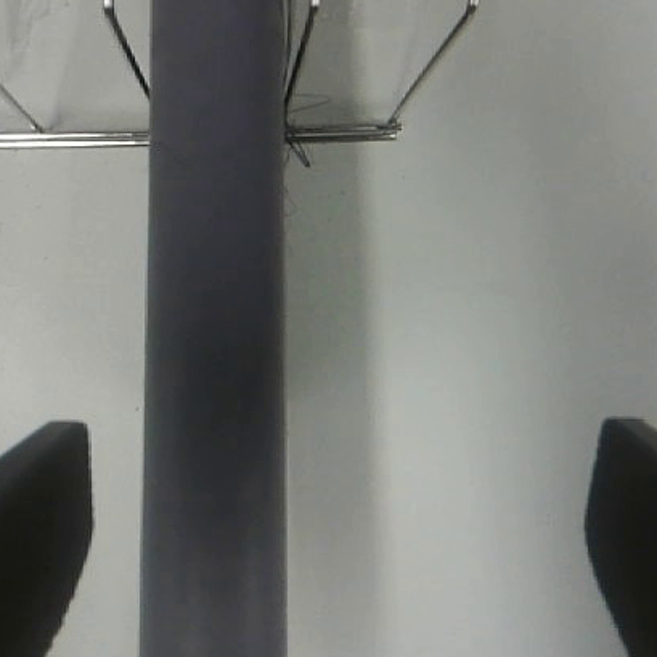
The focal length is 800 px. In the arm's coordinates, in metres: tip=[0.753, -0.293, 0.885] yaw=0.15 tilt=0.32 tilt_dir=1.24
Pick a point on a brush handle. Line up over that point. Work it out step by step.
Brush handle: at (214, 330)
Going straight down, the gripper lands at: (263, 326)
Gap right in the picture ≈ -0.018 m
Gap up in the picture ≈ 0.017 m
Picture right, in the arm's axes = (cos(yaw), sin(yaw)) = (cos(0.15), sin(0.15)) = (0.989, 0.149)
Picture up, in the arm's axes = (-sin(yaw), cos(yaw)) = (-0.149, 0.989)
Move = gap right × picture right + gap up × picture up = -0.018 × (0.989, 0.149) + 0.017 × (-0.149, 0.989) = (-0.020, 0.014) m
New position = tip + move = (0.753, -0.293) + (-0.020, 0.014) = (0.733, -0.279) m
Length of the move = √((-0.020)² + 0.014²) = 0.024 m
Lined up to begin with (within 0.02 m)? 0.024 ≥ 0.02, so no
